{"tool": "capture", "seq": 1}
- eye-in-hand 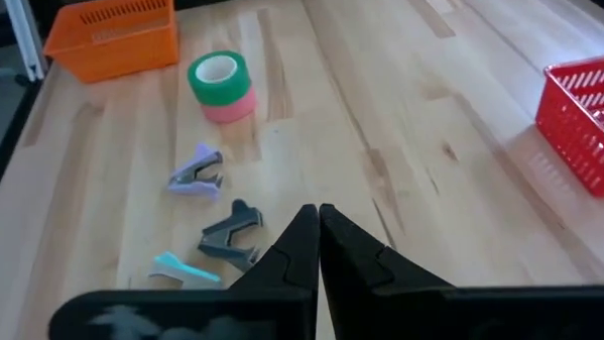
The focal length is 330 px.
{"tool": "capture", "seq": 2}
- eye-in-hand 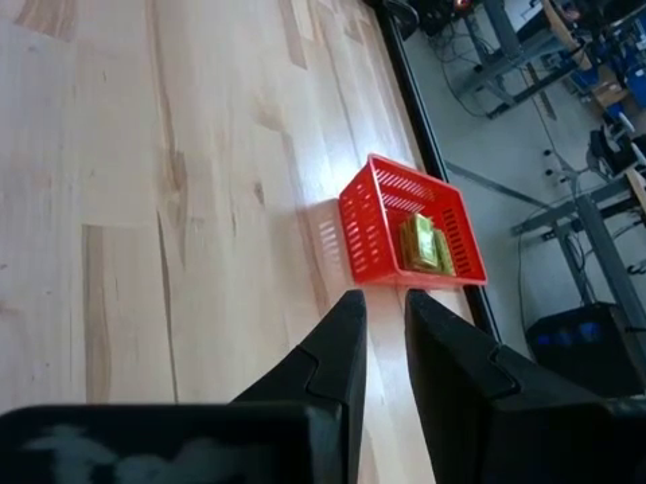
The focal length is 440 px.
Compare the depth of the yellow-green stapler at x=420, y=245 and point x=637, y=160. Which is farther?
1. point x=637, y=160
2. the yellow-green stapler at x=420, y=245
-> 1
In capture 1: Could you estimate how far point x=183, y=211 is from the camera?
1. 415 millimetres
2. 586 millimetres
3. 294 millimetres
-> 3
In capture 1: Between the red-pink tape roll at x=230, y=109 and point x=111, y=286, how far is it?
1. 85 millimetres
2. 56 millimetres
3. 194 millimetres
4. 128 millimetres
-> 3
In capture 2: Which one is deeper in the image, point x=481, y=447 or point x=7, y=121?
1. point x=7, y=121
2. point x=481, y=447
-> 1
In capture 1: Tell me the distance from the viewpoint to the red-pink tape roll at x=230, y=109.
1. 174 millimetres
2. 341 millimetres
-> 2
